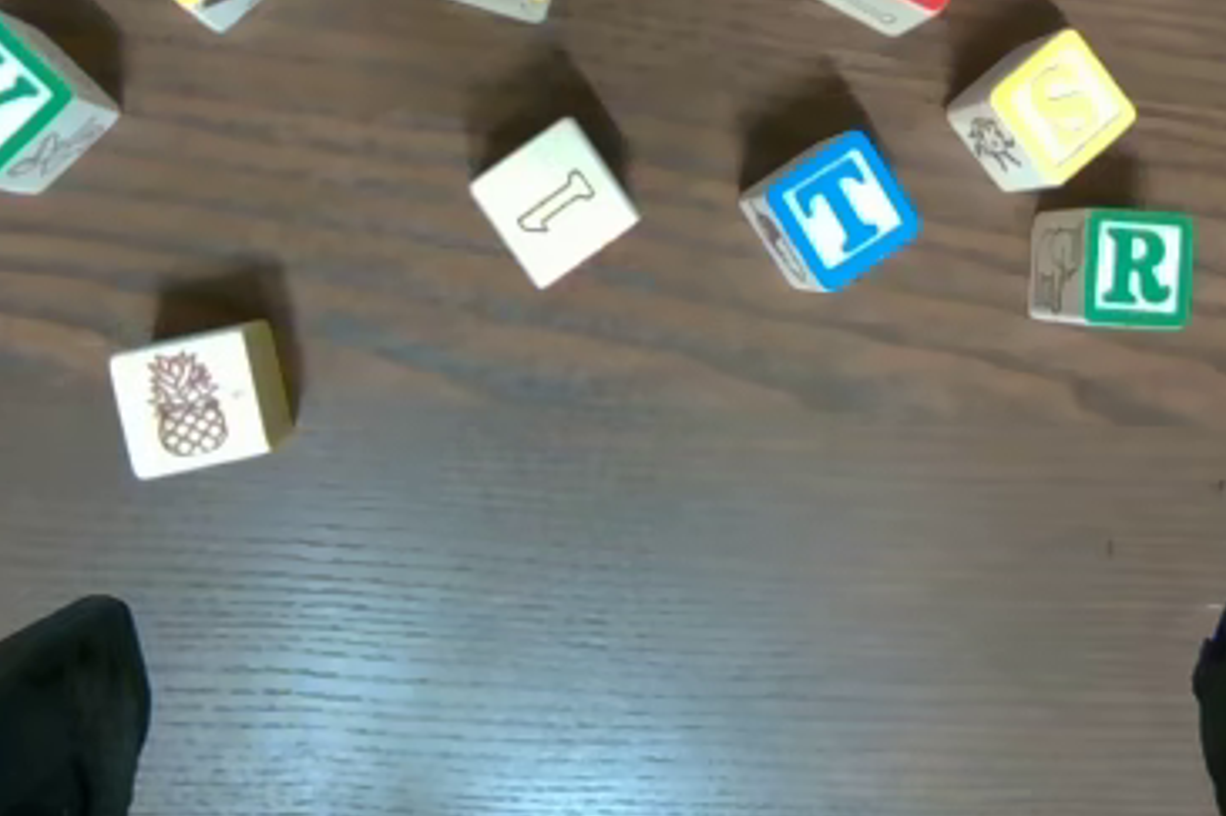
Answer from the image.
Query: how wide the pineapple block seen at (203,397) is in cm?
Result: 3.6 cm.
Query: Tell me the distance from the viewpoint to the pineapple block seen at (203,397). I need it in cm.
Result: 24.8 cm.
